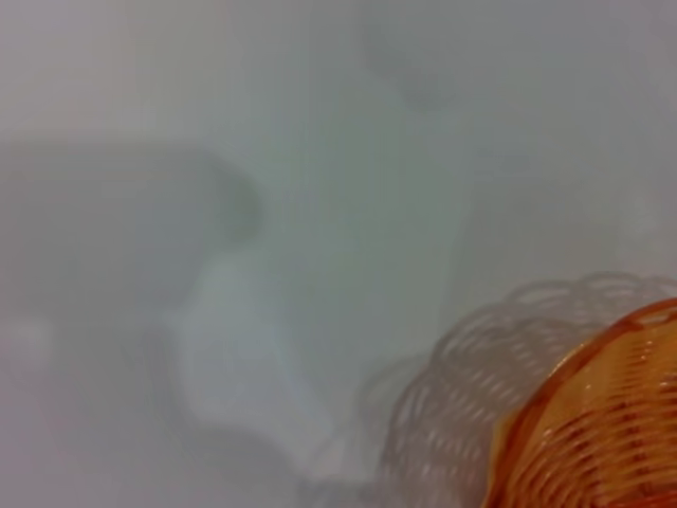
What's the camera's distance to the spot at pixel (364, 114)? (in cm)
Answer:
22.6
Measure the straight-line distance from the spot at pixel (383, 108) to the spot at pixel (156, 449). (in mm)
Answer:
135
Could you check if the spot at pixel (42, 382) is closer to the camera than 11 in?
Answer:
Yes
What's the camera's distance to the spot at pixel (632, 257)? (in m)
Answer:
0.250
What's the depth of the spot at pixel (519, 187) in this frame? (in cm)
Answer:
24.0
